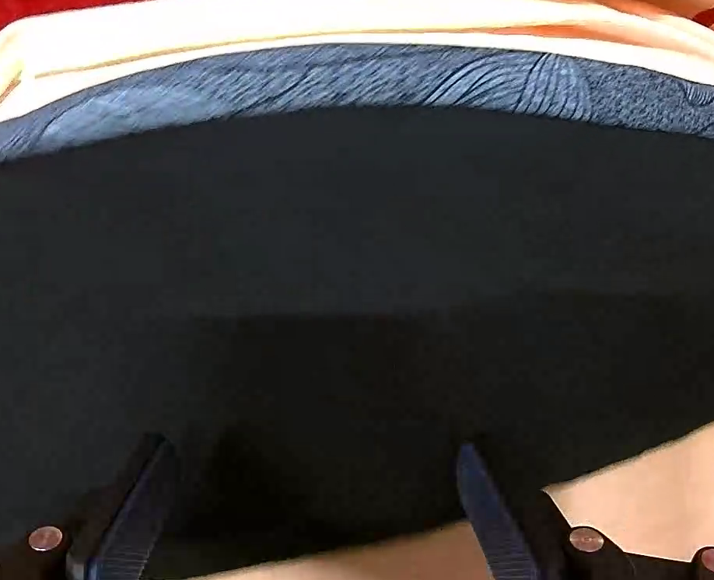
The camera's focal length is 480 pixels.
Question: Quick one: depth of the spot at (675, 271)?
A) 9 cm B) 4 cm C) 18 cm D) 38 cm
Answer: C

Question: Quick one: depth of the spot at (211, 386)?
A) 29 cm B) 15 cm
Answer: B

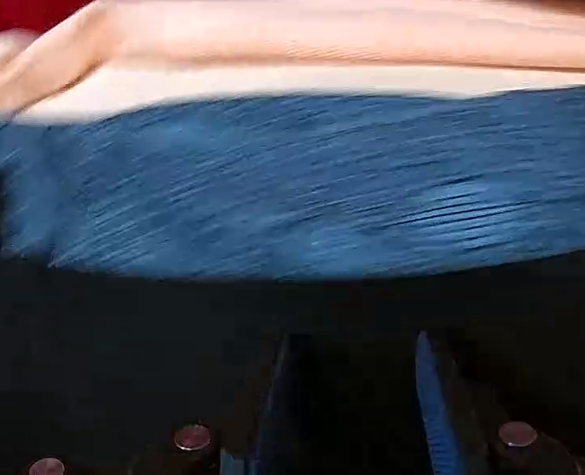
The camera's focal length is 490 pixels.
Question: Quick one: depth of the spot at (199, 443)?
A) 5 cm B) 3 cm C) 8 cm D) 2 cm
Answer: C

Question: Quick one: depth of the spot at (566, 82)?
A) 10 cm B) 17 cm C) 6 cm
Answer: B

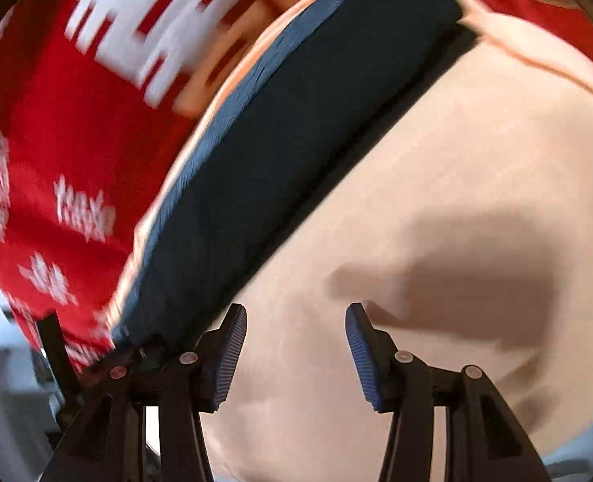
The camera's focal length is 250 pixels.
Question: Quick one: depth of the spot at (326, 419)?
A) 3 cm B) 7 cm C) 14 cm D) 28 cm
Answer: C

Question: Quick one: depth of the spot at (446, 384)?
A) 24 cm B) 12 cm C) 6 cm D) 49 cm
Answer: C

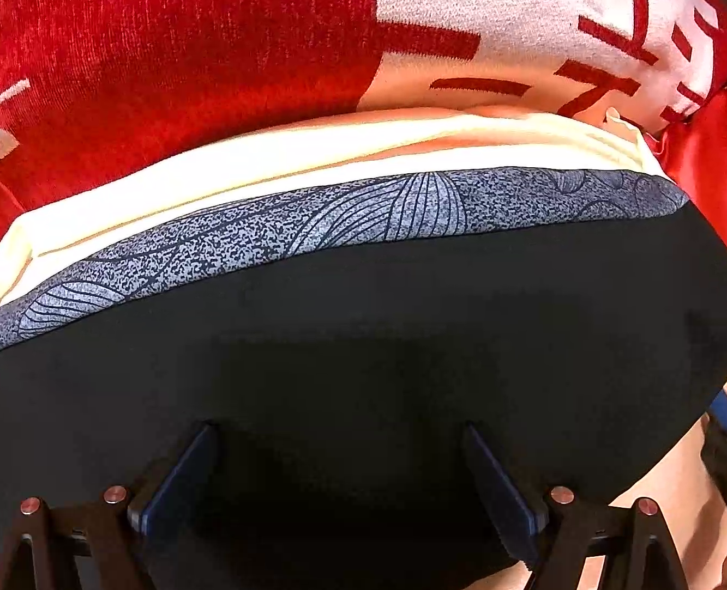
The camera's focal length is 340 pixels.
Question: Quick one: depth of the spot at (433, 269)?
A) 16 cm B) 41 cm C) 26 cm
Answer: A

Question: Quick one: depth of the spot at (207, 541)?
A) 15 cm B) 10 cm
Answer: B

